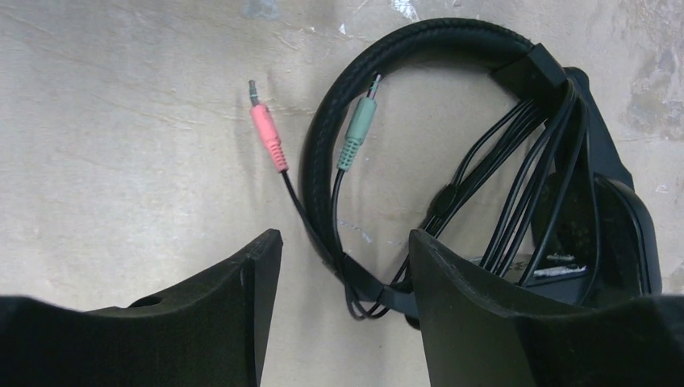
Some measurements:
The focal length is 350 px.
1. During a right-to-left gripper sweep in the camera's view, is the black headphones at pixel (587, 189) reached after or before the gripper's present spot?
(A) before
(B) after
(A)
2. After applying np.flipud to the image, which would appear higher, the black headphones at pixel (587, 189) or the pink plug at pixel (262, 118)?
(A) the black headphones
(B) the pink plug
(A)
3. Does the black headphones at pixel (587, 189) lie within pixel columns width / 2 to width?
(A) yes
(B) no
(A)
4. Using the usual image convention with the origin at the top-left corner, which has a greater row index: the pink plug at pixel (262, 118) or the black headphones at pixel (587, 189)?
(A) the black headphones
(B) the pink plug
(A)
